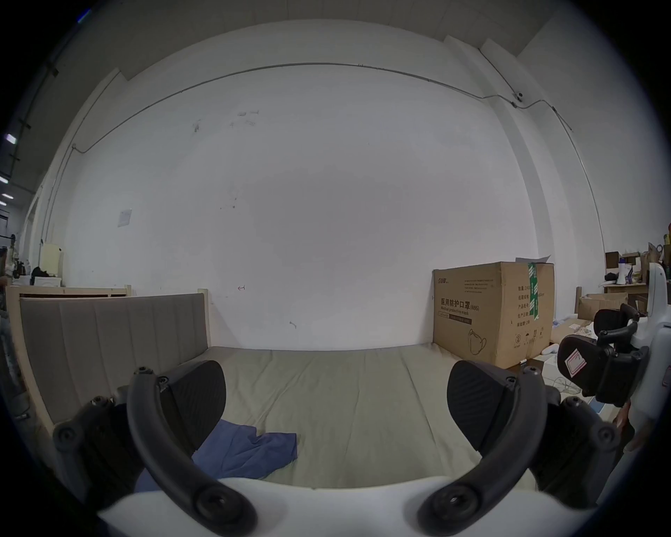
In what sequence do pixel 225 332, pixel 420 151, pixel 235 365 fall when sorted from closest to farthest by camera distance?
pixel 235 365, pixel 225 332, pixel 420 151

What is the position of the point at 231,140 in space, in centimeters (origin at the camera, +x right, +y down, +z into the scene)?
(-82.9, -102.6, 124.2)

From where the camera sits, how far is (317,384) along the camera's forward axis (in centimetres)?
72.2

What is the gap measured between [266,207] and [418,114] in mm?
1599

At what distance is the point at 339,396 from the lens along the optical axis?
62.7 cm

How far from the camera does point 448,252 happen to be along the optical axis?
128.8cm

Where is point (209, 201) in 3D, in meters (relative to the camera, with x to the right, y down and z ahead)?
(-0.902, -0.482, 1.197)

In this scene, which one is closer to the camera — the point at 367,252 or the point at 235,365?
the point at 235,365

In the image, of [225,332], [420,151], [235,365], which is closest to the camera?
[235,365]

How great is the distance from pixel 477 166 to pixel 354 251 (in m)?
1.472

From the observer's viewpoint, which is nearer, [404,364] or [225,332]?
[404,364]

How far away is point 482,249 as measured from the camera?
4.319 ft

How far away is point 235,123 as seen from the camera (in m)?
1.256

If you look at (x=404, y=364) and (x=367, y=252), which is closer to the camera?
(x=404, y=364)

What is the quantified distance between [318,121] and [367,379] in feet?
5.744

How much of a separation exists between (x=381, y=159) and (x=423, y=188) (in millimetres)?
382

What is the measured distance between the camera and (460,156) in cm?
137.6

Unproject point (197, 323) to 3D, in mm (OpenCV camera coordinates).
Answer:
(-827, 330, 982)

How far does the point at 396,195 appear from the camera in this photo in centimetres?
129.1

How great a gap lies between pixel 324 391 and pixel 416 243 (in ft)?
3.471

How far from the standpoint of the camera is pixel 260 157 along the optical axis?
1.246 metres

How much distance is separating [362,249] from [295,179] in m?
0.649

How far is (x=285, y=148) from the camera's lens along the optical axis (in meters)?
1.263
